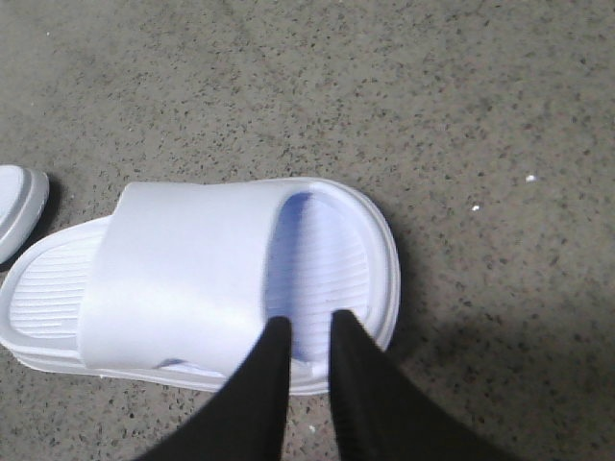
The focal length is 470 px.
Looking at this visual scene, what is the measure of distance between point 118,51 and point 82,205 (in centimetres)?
15.4

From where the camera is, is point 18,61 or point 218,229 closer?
point 218,229

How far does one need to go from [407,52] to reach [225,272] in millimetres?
158

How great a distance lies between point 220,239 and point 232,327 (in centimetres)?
3.7

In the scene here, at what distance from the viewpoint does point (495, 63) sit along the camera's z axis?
228mm

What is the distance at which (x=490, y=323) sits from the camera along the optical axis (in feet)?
0.58

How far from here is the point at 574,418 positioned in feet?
0.50

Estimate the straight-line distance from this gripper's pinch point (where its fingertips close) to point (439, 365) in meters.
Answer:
0.08

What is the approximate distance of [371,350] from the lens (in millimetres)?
92

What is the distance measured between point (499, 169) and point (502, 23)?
0.277ft

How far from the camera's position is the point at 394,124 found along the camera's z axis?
0.24 m

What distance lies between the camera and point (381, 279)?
174 mm

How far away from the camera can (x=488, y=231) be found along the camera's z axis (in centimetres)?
19.3

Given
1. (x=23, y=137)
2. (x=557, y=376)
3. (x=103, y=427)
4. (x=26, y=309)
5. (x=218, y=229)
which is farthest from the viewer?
(x=23, y=137)

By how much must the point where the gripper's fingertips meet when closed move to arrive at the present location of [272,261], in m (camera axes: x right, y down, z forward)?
(-0.017, -0.015, 0.074)

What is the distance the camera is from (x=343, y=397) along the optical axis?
0.09 metres

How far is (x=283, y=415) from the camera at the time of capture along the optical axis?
0.299ft

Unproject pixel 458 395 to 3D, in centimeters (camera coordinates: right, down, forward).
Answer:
(5.3, 6.3, 17.1)

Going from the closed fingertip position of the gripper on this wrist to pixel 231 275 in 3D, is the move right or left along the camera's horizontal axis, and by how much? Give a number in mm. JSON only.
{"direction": "left", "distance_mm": 32}

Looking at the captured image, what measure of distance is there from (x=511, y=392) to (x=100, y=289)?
0.16 m

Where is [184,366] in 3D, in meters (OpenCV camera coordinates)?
(-0.052, 0.060, 0.195)

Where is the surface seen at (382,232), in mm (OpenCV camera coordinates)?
(28, 5, 185)

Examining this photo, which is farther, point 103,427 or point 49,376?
point 49,376

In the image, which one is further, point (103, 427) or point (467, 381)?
point (103, 427)

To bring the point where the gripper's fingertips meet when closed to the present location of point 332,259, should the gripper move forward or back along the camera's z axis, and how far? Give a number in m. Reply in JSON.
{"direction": "forward", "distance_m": 0.080}

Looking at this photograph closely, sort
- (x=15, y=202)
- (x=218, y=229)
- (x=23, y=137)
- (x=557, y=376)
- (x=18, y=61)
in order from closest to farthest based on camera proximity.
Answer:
1. (x=557, y=376)
2. (x=218, y=229)
3. (x=15, y=202)
4. (x=23, y=137)
5. (x=18, y=61)

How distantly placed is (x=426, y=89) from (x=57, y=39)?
16.03 inches
